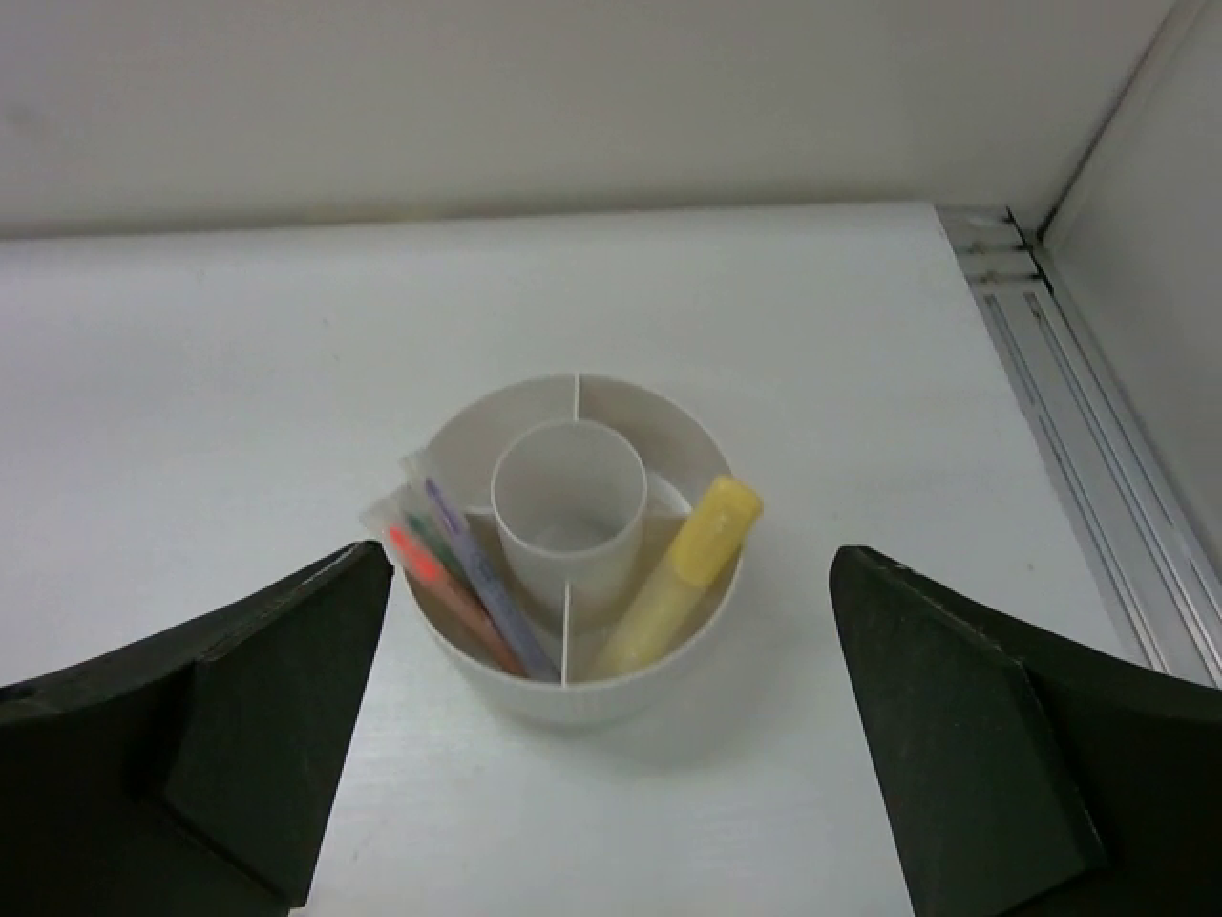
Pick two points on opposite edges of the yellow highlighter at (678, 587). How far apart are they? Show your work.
True size ~ 2.2 cm
Edges: (653, 570), (697, 601)
Size in pixels = sqrt((697 - 653)**2 + (601 - 570)**2) = 54 px
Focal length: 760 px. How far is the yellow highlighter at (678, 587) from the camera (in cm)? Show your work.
Distance from the camera = focal length * true size / size in pixels = 760 * 2.2 / 54 = 31.0 cm
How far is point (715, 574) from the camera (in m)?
0.31
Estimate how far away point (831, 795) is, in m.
0.35
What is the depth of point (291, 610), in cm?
10.8
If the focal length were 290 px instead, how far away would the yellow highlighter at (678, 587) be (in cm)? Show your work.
Distance from the camera = focal length * true size / size in pixels = 290 * 2.2 / 54 = 11.8 cm
